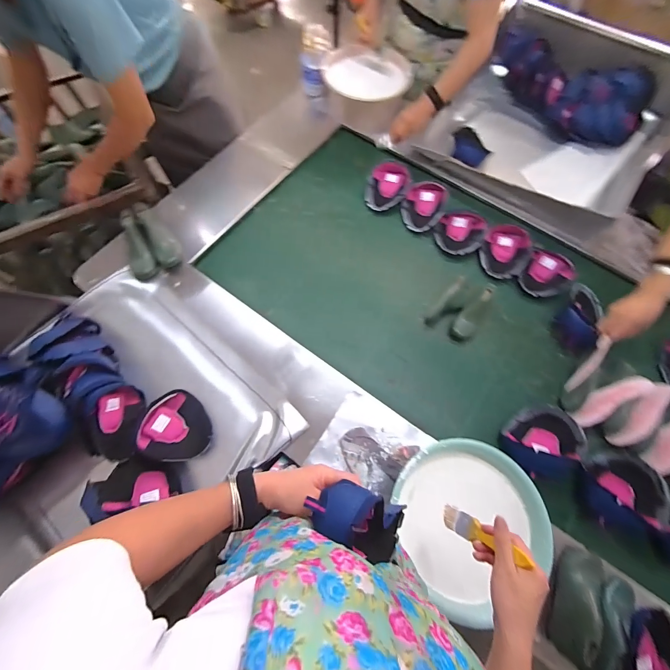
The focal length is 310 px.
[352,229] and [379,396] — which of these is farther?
[352,229]

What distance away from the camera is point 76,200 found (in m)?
0.936

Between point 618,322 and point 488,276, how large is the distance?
33.7 cm

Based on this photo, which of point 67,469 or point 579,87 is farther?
point 579,87

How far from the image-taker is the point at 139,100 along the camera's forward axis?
82.0 cm

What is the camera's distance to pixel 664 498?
2.241 ft

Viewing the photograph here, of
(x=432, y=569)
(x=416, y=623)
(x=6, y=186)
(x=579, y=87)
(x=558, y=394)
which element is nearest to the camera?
(x=416, y=623)

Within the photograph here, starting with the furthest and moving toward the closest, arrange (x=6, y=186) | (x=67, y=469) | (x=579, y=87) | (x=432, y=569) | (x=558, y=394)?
(x=579, y=87), (x=6, y=186), (x=558, y=394), (x=67, y=469), (x=432, y=569)

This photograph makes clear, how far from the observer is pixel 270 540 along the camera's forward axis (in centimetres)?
32.9

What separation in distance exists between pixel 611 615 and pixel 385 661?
2.445 ft

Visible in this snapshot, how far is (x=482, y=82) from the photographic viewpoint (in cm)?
131.9

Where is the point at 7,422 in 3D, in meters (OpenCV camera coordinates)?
(-0.605, 0.161, 0.578)

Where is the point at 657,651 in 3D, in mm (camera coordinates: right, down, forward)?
(612, 600, 593)

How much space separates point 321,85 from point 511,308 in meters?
1.032

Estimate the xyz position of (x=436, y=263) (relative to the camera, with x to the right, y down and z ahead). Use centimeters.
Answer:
(31.9, -22.4, 98.4)

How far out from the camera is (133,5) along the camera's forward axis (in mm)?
725

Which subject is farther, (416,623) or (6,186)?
(6,186)

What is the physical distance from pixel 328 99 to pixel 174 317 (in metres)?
0.971

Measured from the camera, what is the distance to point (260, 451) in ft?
2.389

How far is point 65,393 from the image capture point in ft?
2.129

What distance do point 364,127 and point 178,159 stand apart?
769 millimetres

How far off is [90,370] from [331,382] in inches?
21.76

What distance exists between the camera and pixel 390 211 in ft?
3.396
